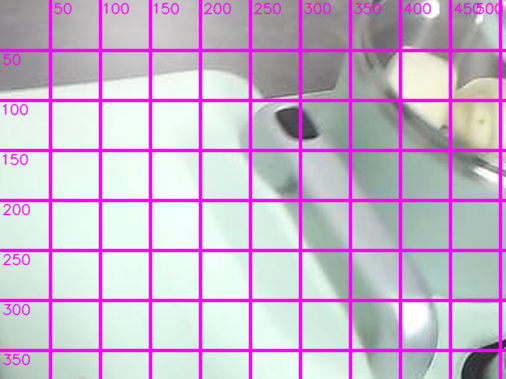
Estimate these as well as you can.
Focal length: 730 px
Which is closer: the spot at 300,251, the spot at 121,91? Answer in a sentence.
It's the spot at 300,251.
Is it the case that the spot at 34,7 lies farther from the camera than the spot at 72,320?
Yes.
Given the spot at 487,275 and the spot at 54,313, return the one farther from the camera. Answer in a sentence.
That would be the spot at 487,275.
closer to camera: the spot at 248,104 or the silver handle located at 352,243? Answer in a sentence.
That's the silver handle located at 352,243.
